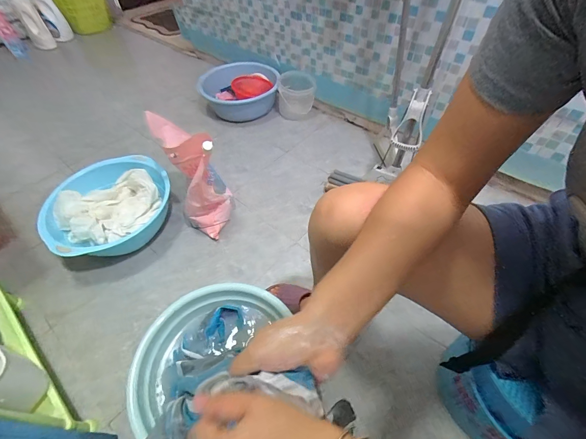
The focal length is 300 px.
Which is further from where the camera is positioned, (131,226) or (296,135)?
(296,135)

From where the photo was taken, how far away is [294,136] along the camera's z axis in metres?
1.272

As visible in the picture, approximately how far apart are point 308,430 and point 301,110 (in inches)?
49.20

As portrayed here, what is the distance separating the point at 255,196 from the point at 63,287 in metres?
0.608

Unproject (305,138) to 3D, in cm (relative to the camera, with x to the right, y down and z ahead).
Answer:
(5.5, -33.9, 125.5)

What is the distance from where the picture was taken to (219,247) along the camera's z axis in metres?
0.904

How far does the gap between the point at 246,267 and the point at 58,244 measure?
482mm

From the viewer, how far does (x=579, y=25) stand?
18.9 centimetres

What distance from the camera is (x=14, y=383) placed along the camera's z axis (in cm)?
55.3

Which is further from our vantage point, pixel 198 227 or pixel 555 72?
pixel 198 227

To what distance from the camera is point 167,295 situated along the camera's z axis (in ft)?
2.665

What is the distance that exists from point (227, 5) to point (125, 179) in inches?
40.67

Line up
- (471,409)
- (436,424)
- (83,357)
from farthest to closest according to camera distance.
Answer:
(83,357) > (436,424) > (471,409)

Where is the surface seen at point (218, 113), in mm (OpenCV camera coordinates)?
(-316, -451, 1276)

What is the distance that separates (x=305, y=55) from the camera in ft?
4.103

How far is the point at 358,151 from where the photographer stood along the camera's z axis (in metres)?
1.187

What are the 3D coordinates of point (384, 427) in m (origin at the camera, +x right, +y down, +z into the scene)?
(0.191, 0.432, 0.621)

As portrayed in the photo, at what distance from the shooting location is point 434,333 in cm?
73.0

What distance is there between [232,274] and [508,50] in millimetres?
761

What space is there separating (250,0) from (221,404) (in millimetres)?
1581

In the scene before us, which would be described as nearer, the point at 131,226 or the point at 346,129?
the point at 131,226

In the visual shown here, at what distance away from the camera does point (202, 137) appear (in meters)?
0.792

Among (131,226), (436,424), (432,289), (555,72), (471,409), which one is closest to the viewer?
(555,72)
